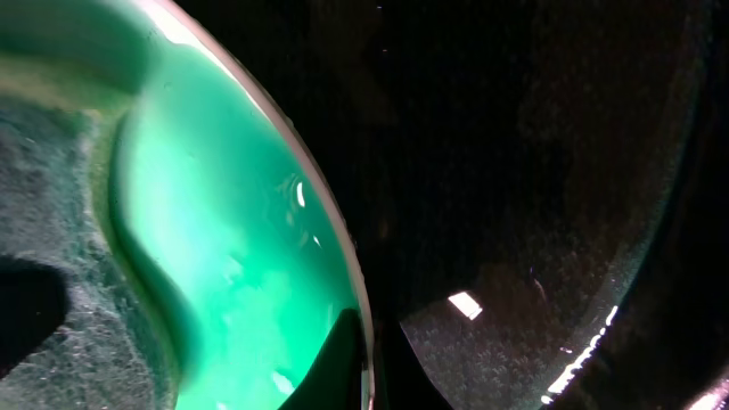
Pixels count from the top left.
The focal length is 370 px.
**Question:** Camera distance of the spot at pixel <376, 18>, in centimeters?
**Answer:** Around 7.5 cm.

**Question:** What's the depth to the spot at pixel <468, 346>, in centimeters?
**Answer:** 10.1 cm.

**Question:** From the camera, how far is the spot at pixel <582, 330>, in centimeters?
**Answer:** Looks like 9.1 cm.

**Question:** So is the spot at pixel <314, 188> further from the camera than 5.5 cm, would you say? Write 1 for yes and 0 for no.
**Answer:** 1

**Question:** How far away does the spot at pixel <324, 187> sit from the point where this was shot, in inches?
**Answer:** 3.6 in.

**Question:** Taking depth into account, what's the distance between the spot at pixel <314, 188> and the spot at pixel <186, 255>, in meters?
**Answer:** Close to 0.047 m.

